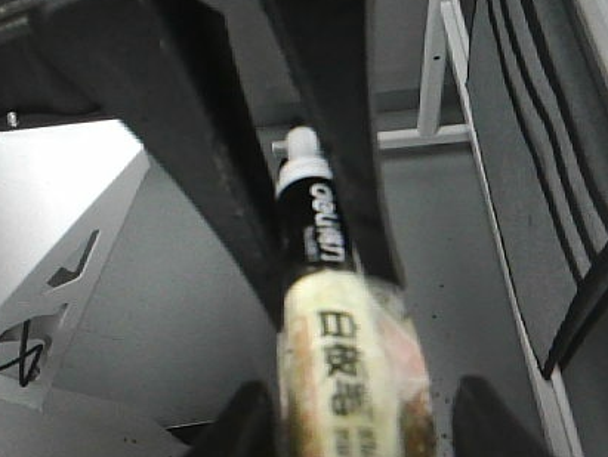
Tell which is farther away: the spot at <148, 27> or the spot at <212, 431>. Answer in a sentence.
That would be the spot at <148, 27>.
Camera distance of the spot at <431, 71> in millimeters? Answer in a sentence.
That's 1208 millimeters.
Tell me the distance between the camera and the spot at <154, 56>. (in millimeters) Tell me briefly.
124 millimeters.
